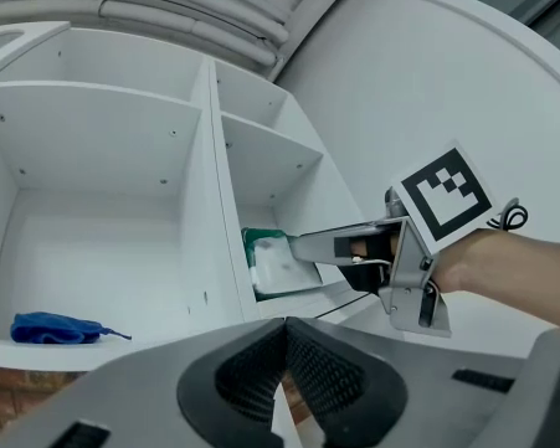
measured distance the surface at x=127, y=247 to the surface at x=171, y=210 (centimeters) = 12.3
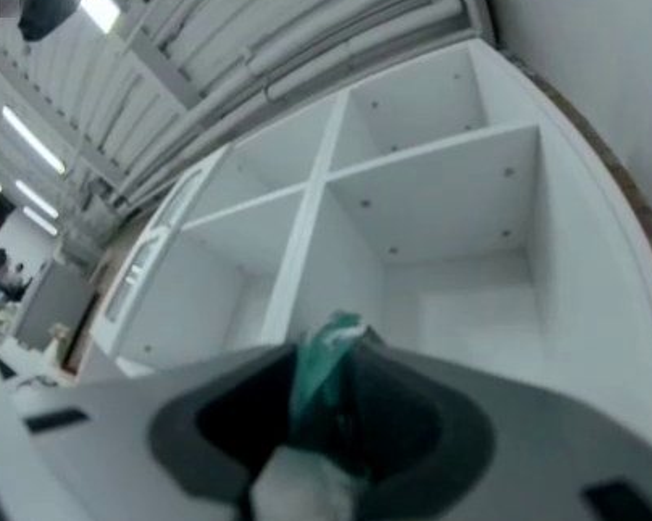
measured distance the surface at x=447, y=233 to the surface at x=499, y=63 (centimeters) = 27.2
